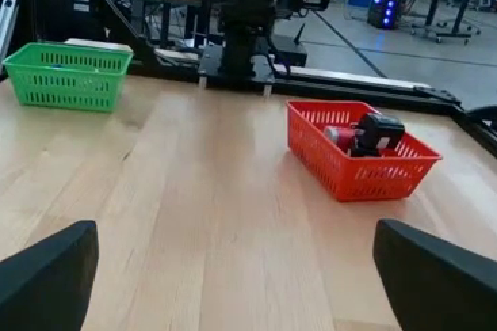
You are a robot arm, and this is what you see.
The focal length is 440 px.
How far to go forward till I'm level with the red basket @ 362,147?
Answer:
approximately 0.358 m
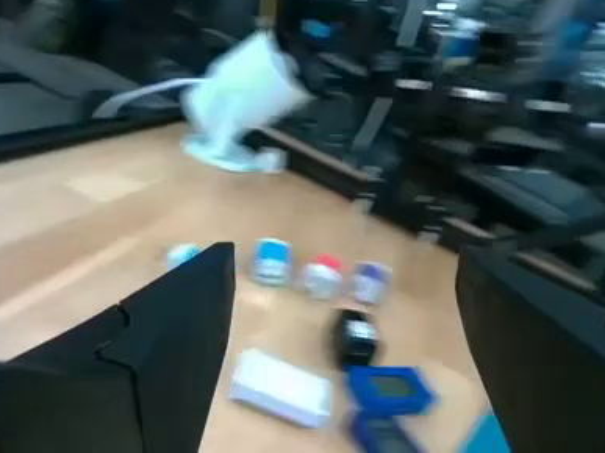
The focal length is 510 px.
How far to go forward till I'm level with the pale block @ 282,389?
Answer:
approximately 0.168 m
